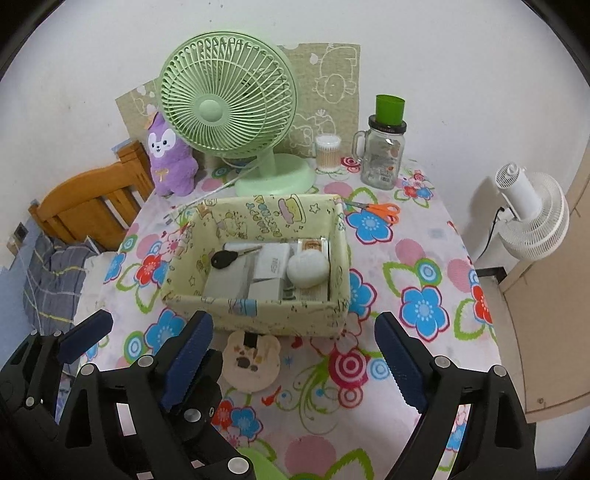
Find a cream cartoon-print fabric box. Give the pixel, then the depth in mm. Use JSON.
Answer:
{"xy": [281, 321], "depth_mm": 221}

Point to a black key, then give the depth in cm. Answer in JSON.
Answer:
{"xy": [225, 260], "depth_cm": 30.6}

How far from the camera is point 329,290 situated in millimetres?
283

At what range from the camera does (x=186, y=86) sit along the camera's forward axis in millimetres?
214

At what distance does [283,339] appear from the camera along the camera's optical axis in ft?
0.896

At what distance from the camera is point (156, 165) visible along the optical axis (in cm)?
42.7

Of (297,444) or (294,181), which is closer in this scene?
(297,444)

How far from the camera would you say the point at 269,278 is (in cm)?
29.0

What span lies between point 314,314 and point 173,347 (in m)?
0.143

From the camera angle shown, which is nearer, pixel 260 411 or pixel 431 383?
pixel 431 383

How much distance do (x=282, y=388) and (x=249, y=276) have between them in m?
0.151

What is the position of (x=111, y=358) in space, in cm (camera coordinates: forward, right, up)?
(25.8, -30.4, -17.7)

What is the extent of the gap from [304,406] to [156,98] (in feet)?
2.194

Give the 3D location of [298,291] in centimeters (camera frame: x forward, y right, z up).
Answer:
(28.0, 0.6, -4.8)

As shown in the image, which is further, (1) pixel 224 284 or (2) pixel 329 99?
(2) pixel 329 99

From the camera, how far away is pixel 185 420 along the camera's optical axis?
61 mm

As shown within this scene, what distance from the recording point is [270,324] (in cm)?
22.9

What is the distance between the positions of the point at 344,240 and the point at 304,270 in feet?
0.223

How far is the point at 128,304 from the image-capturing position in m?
0.321

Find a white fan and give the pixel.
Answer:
(530,217)
